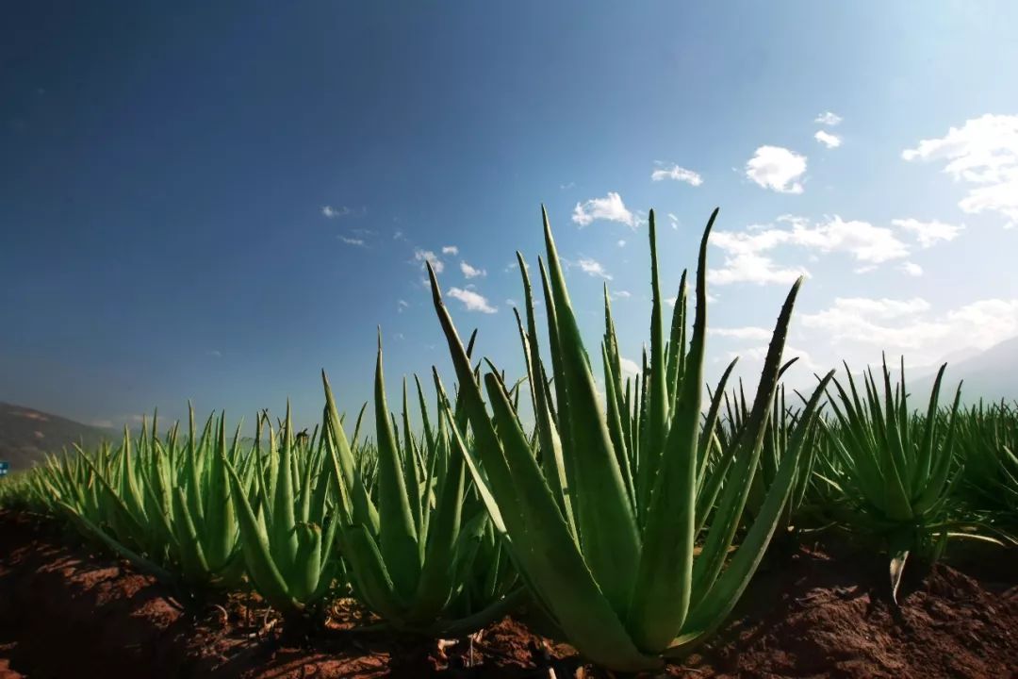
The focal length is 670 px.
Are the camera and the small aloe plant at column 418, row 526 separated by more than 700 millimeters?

yes

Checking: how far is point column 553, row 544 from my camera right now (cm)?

about 87.1 centimeters

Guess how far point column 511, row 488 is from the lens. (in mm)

about 925 millimeters

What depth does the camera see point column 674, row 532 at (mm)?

about 893 millimeters

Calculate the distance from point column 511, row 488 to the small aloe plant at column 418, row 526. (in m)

about 0.448 meters

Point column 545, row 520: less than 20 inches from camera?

no

